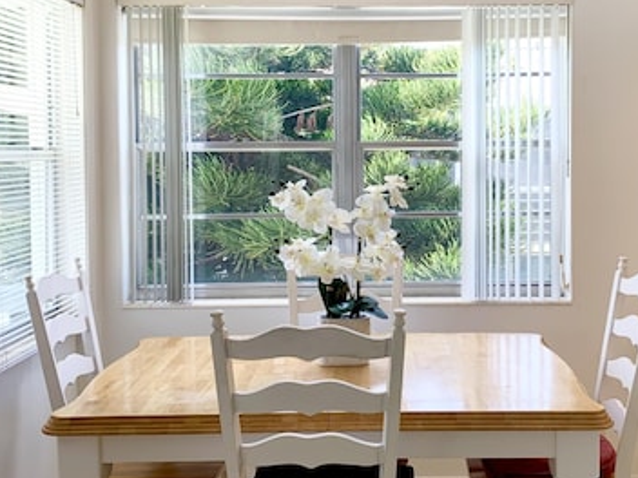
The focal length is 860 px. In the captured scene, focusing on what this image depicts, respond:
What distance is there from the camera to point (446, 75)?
3.65 metres

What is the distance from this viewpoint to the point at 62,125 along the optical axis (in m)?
3.27

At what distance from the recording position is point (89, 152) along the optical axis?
3479 mm

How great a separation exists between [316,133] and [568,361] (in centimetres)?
145

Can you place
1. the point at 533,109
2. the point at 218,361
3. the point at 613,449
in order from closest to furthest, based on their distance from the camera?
1. the point at 218,361
2. the point at 613,449
3. the point at 533,109

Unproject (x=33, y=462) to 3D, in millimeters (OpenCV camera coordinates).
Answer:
(-968, 760, 3054)

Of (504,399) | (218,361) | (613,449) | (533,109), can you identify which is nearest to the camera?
(218,361)

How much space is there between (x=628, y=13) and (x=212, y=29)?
173cm

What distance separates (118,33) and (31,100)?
689 millimetres

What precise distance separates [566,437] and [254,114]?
83.4 inches

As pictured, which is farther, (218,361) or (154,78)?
(154,78)

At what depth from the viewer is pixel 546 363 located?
257 cm

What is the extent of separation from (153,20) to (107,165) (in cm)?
63

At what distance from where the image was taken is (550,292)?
3.53 m

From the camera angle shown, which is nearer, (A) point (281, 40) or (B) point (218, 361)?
(B) point (218, 361)

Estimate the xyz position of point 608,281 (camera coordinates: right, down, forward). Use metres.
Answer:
(1.21, 0.18, 3.51)

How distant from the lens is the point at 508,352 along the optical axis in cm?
273

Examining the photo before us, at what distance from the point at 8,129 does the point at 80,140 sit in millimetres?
560

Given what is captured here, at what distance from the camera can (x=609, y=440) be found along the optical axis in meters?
2.98

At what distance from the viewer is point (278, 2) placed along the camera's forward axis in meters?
3.52

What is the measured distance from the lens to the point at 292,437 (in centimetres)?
191

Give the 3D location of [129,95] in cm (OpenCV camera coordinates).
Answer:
(-79, -60, 362)
